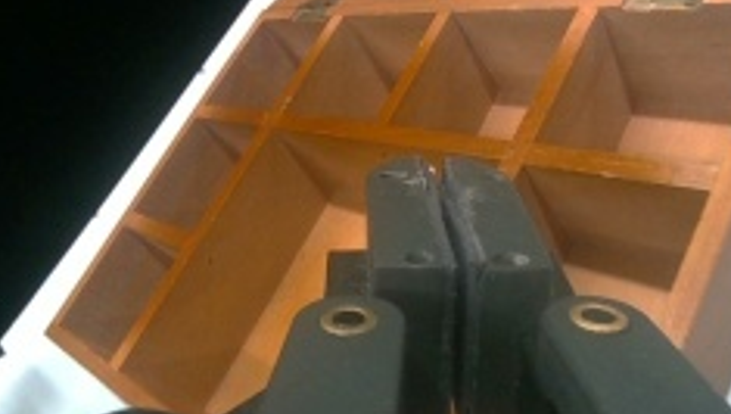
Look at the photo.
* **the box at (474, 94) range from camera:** 11.2 inches.
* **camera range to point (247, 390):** 11.2 inches.
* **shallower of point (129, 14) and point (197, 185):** Point (197, 185).
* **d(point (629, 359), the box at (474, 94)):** 8.9 inches.
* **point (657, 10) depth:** 8.3 inches.
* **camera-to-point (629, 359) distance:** 2.7 inches.
